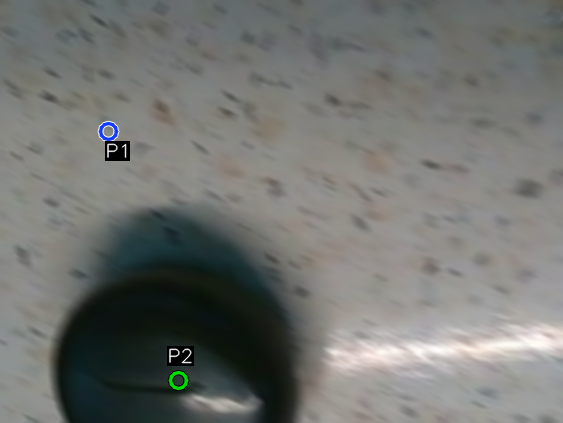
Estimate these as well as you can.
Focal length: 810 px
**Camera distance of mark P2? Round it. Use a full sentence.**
The distance from the camera to mark P2 comes out to 6 inches.

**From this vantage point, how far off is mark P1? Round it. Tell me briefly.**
From the lens, mark P1 is about 6 inches away.

